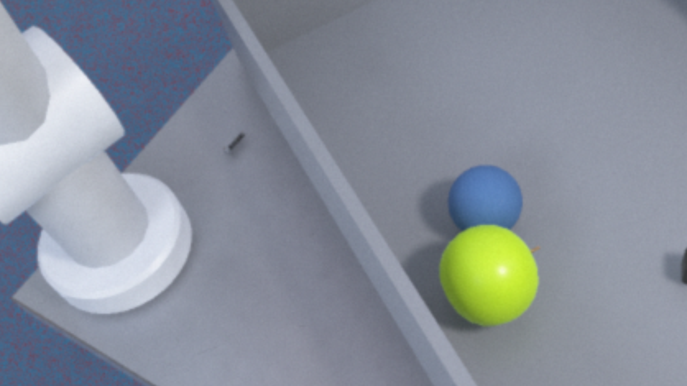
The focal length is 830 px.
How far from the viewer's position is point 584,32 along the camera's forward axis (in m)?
0.781

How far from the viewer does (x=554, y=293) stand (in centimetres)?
63.5

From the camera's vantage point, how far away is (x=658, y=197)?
26.13 inches

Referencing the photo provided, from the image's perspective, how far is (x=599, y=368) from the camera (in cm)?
59.4

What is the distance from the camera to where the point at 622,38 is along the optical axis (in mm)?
767

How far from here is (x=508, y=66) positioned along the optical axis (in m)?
0.775

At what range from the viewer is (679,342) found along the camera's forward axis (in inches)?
23.31

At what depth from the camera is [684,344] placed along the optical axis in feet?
1.938

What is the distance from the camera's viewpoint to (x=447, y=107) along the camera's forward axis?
0.762 m
